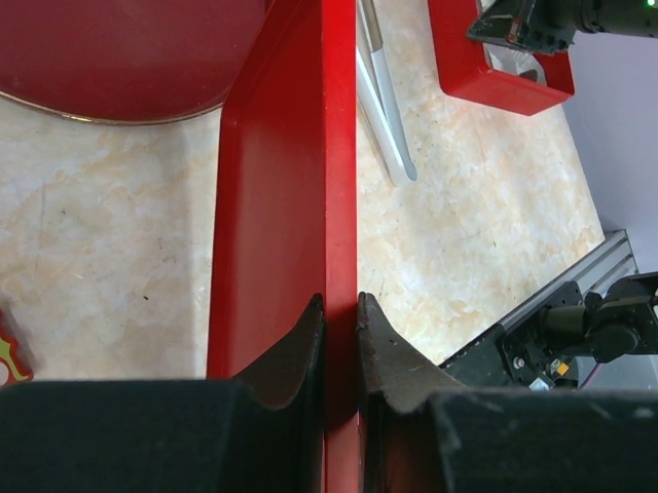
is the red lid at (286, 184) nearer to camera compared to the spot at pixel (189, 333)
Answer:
Yes
